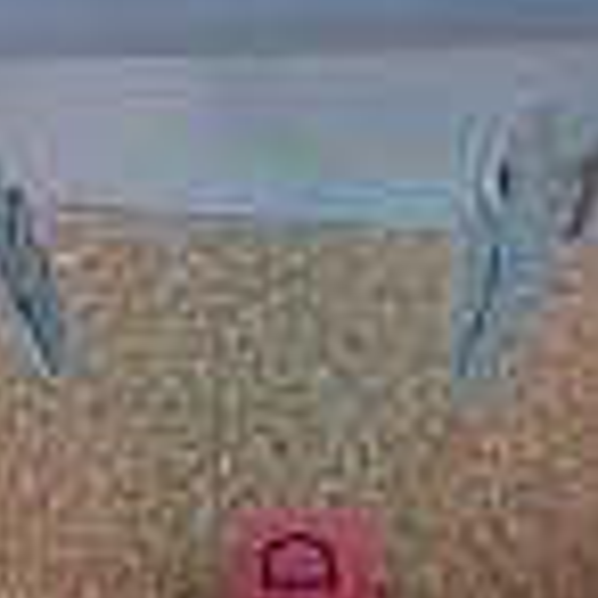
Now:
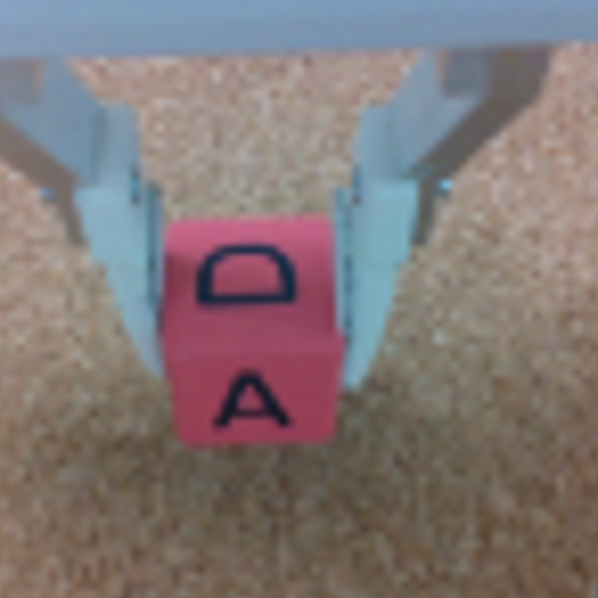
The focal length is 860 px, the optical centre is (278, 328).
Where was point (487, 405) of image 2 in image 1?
[472, 575]
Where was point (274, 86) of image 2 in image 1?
[261, 302]
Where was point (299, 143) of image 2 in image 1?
[288, 351]
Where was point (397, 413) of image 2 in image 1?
[399, 587]
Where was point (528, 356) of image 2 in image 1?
[498, 527]
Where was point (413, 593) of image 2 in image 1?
out of view
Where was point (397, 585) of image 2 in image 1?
out of view
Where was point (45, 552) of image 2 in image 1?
out of view
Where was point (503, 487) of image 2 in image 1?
out of view
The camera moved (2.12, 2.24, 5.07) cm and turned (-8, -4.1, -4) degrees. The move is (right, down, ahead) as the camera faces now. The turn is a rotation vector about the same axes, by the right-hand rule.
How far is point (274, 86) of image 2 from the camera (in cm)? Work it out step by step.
Match in image 1: (261, 302)
Lens distortion: small
Without the rotation = (261, 302) rotated by (8, 4.1, 4) degrees = (329, 181)
Parallax in y = 181 - 86 = 95 px
Pixels from centre = 181 - 328 = -147 px
Depth = (focal length * move down - pixels from centre * move ahead) / parallax = (860 * 2.24 - (-147) * 5.07) / 95 = (1926.4 - (-745.29)) / 95 = 2671.69 / 95 = 28.1 cm
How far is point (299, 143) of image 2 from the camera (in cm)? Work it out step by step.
Match in image 1: (288, 351)
Lens distortion: small
Without the rotation = (288, 351) rotated by (8, 4.1, 4) degrees = (353, 233)
Parallax in y = 233 - 143 = 90 px
Pixels from centre = 233 - 328 = -95 px
Depth = (focal length * move down - pixels from centre * move ahead) / parallax = (860 * 2.24 - (-95) * 5.07) / 90 = (1926.4 - (-481.65)) / 90 = 2408.05 / 90 = 26.8 cm
